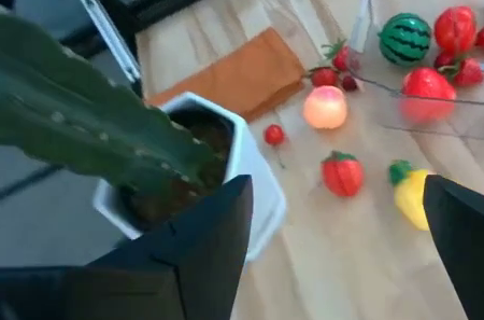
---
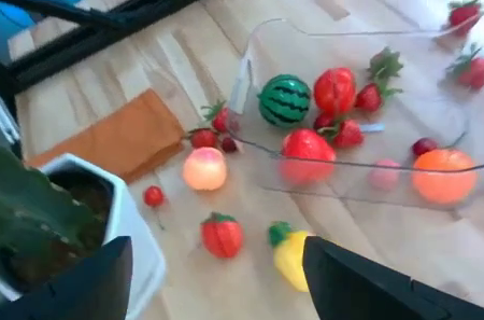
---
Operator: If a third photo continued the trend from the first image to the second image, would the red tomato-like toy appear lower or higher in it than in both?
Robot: lower
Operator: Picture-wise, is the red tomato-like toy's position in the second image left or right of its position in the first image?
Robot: left
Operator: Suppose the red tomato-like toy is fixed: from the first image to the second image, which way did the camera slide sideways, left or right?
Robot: right
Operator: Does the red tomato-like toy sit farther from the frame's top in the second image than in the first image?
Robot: yes
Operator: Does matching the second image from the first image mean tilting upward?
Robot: yes
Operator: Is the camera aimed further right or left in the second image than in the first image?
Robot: right
